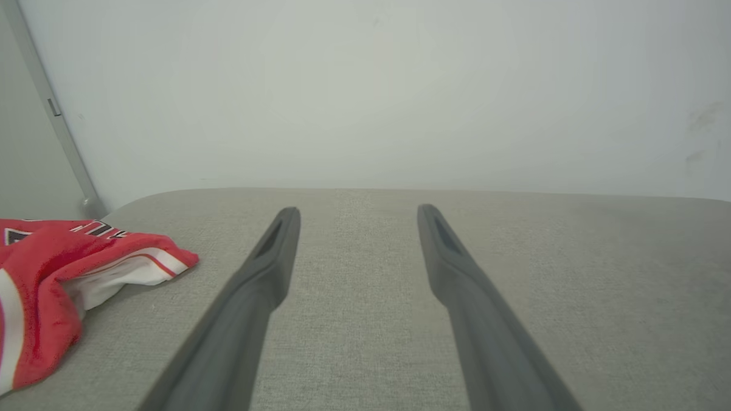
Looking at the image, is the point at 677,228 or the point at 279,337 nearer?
the point at 279,337

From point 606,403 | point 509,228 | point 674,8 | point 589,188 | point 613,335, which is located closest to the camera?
point 606,403

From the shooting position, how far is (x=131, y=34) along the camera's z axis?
0.536 m

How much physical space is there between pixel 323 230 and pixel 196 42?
0.465m

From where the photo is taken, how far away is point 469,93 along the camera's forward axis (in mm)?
580

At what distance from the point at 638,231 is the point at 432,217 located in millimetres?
435

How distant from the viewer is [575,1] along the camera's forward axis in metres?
0.499

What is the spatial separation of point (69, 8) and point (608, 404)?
93.3 centimetres

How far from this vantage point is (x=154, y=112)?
1.997ft

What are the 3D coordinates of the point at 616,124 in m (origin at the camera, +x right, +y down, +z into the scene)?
(0.538, -0.174, 0.604)

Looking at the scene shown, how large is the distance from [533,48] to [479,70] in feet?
0.347

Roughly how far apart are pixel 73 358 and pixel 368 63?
0.561m

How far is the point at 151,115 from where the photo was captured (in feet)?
2.006

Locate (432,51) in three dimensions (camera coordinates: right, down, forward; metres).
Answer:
(0.125, -0.291, 0.544)

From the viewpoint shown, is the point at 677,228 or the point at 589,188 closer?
the point at 677,228

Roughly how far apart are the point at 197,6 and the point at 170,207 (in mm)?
370

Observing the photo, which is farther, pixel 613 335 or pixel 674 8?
pixel 674 8

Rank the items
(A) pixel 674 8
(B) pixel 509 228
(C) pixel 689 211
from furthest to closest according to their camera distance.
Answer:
(A) pixel 674 8
(C) pixel 689 211
(B) pixel 509 228

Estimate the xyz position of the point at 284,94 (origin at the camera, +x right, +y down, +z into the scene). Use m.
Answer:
(-0.162, -0.222, 0.587)

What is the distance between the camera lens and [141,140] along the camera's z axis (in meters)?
0.639

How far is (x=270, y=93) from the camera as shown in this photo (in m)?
0.586

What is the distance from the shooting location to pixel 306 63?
1.831 ft

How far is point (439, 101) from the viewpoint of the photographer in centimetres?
58.8
